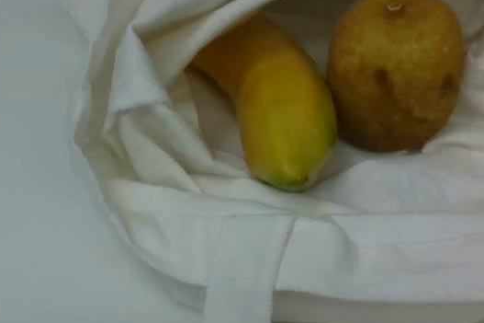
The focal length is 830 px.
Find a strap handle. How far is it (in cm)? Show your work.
Location: (242, 300)
Endpoints: (202, 312), (271, 322)
Size in the image = sqrt((271 - 202)**2 + (322 - 312)**2) = 70 px
Real size ~ 2.3 cm
Distance = focal length * real size / size in the image = 830 * 2.3 / 70 = 27.3 cm
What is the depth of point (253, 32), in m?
0.340
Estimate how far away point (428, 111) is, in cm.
31.6
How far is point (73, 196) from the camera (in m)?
0.382
